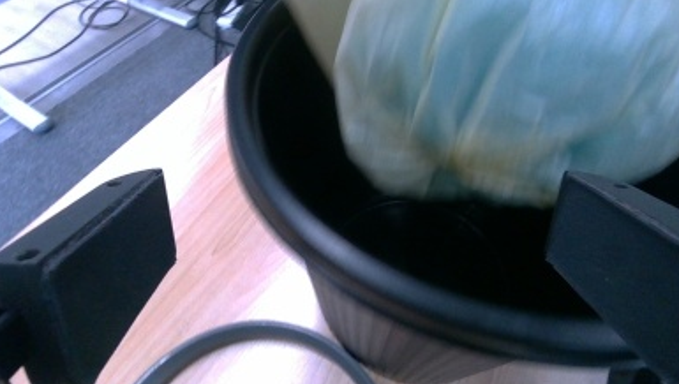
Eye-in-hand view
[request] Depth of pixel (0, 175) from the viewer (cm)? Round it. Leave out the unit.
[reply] 124
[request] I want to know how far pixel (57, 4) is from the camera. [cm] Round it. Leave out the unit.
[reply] 180
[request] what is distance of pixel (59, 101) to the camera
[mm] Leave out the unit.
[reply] 1440
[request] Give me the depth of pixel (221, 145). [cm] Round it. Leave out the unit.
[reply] 50
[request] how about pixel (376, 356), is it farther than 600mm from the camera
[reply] Nope
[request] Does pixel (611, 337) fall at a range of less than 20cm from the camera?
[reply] Yep
